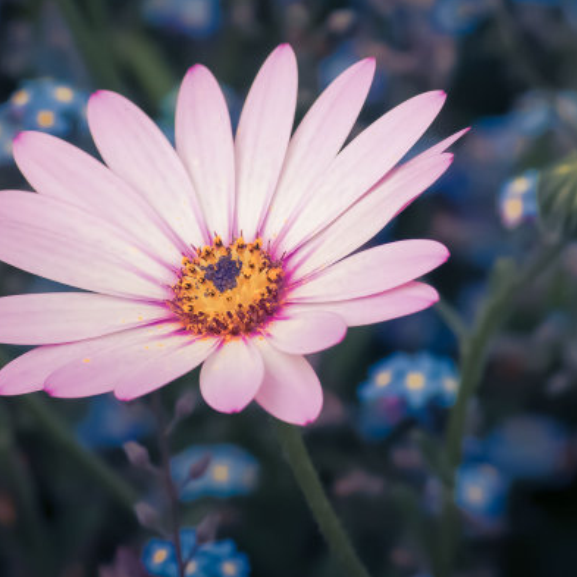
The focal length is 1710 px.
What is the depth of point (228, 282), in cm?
21.2
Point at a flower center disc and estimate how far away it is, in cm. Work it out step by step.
Location: (228, 289)
Opposite edges: (172, 309), (281, 270)
Apparent span = sqrt((281 - 172)^2 + (309 - 270)^2) = 116 px
Real span: about 1.4 cm
Distance from the camera = focal length * real span / apparent span = 1710 * 1.4 / 116 = 20.6 cm
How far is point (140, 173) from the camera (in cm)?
21.2
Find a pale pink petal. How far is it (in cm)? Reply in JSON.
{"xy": [56, 317], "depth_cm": 19.7}
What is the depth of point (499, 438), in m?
0.281
